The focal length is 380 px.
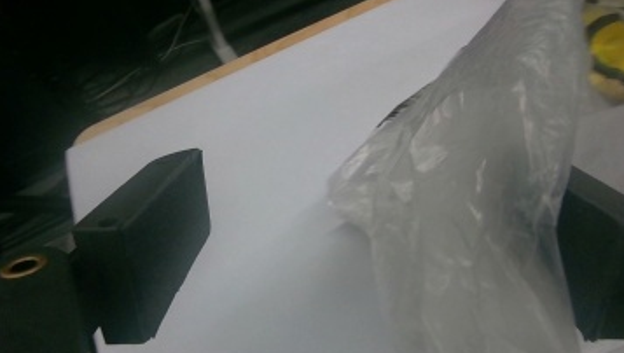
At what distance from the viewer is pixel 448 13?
1.230 feet

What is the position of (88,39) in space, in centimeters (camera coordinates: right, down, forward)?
(-91.2, -56.0, 158.9)

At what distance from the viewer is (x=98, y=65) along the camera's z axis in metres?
1.670

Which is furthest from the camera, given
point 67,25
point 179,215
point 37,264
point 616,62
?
point 67,25

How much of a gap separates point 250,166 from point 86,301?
0.217 meters

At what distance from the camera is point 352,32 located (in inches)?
15.04

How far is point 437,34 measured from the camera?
35.4cm

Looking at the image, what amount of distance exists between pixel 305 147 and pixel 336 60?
0.375 ft

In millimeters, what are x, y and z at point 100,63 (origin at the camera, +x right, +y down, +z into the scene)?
(-907, -484, 1669)

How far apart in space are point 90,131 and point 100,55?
151.8cm

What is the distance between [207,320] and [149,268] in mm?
153

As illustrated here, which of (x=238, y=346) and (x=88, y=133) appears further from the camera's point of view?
(x=88, y=133)

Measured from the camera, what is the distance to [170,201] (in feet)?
0.275

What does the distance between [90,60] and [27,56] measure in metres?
0.224

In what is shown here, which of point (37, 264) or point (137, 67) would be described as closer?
point (37, 264)

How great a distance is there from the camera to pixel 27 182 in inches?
53.08

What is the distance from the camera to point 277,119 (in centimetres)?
31.5

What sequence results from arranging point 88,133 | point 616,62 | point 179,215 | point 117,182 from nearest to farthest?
1. point 179,215
2. point 616,62
3. point 117,182
4. point 88,133

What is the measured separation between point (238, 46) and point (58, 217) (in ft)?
3.307

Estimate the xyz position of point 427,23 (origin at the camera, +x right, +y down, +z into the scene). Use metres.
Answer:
(0.114, -0.150, 0.369)

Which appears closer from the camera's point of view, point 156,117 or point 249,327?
point 249,327

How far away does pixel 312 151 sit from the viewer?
11.21 inches

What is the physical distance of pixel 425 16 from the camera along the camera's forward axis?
378 mm
